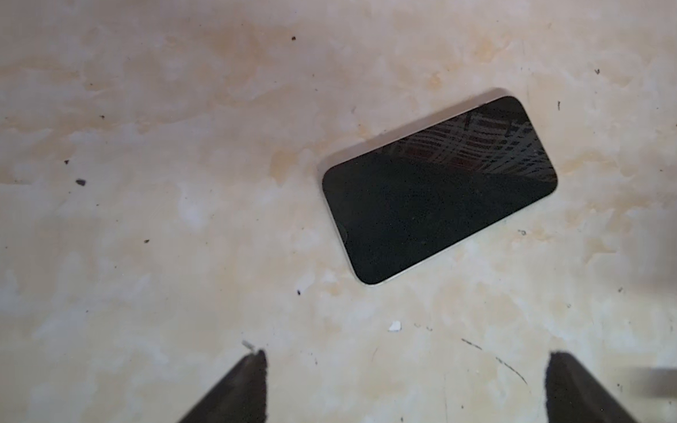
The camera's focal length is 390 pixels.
- dist the phone at (x=439, y=188) to the surface at (x=655, y=225) (cm): 16.6
- lens-to-surface at (x=655, y=225) distance (cm): 24.7
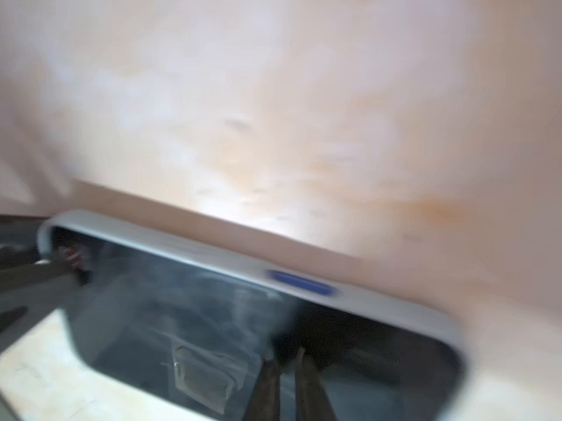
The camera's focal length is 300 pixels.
- dist the surface at (x=100, y=288) to the surface at (x=251, y=206) (cm): 7.0
- lens-to-grey phone case at (x=179, y=252) distance (cm): 10.1
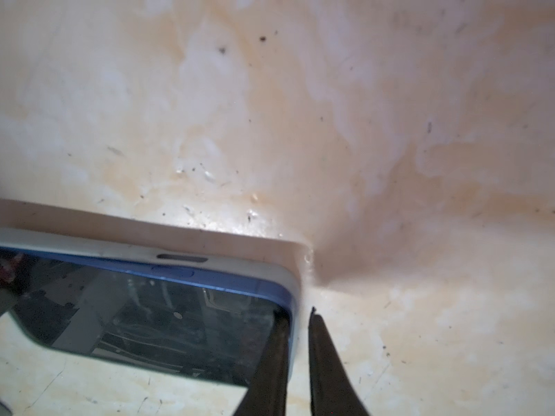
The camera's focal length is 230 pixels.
- dist the surface at (x=290, y=75) to the phone case at (x=105, y=246) (cm): 10.5
- lens-to-phone case at (x=105, y=246) distance (cm): 11.2
